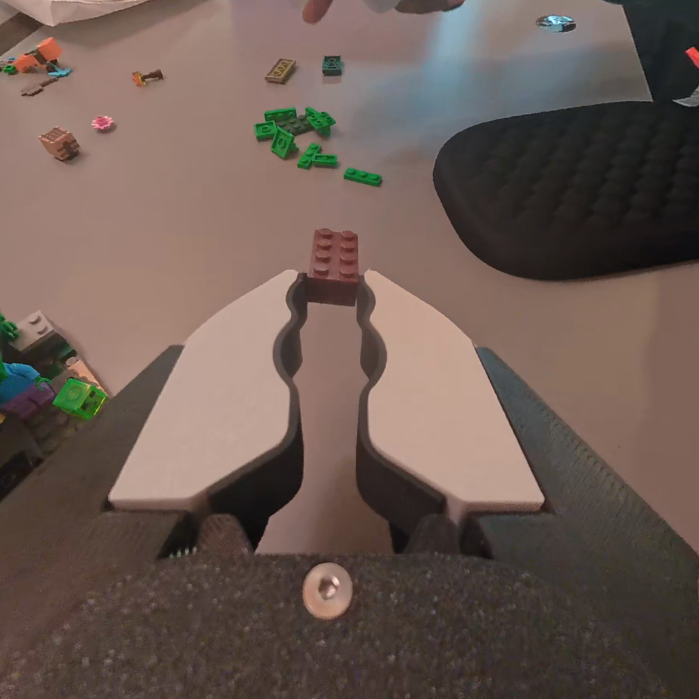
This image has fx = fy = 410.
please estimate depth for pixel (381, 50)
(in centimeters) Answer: About 34.3 centimeters.
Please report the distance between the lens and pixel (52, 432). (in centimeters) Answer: Roughly 18.0 centimeters.
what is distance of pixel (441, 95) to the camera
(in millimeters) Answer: Estimated at 308 millimeters.
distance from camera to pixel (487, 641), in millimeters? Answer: About 50 millimeters.
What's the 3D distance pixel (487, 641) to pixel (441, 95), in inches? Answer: Looks like 13.9 inches.
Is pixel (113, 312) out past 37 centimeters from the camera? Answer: Nope
